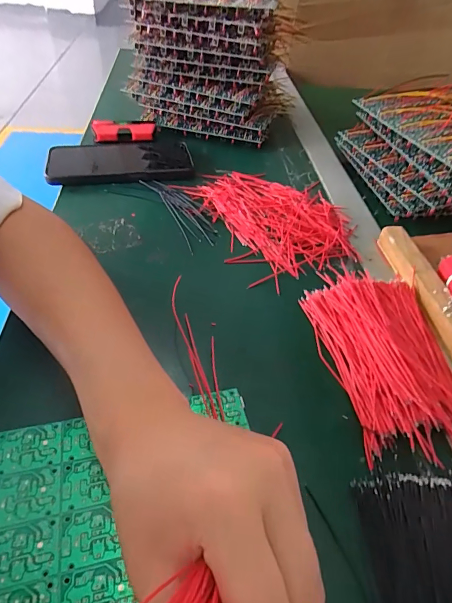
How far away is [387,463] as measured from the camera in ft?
0.732

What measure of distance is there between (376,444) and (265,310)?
0.133 m

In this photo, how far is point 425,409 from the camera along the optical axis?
23.5cm

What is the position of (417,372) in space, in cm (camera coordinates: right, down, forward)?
(12.7, 4.7, 25.5)

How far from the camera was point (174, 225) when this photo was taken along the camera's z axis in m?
0.396

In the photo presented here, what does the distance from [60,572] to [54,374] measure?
138 millimetres

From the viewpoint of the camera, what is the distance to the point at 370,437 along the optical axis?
23.5cm

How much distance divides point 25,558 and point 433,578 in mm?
191

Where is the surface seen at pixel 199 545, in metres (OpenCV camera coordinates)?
(-0.009, 0.080, 0.124)

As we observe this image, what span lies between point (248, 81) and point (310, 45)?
482 mm

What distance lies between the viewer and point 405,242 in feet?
1.200

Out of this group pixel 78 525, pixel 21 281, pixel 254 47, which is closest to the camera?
pixel 78 525

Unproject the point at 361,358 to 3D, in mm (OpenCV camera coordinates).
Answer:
(97, 40, 273)

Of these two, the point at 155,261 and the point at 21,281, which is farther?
the point at 155,261

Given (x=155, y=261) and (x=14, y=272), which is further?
(x=155, y=261)

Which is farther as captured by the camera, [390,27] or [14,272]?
[390,27]

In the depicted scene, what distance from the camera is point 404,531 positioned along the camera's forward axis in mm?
196

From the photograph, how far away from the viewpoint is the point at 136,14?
0.485 m

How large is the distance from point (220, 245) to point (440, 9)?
0.811 metres

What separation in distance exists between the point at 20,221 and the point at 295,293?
0.214m

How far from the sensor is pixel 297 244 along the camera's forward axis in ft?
1.229

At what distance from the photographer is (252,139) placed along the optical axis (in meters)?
0.527

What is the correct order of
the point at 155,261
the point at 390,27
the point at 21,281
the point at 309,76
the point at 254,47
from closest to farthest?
1. the point at 21,281
2. the point at 155,261
3. the point at 254,47
4. the point at 390,27
5. the point at 309,76
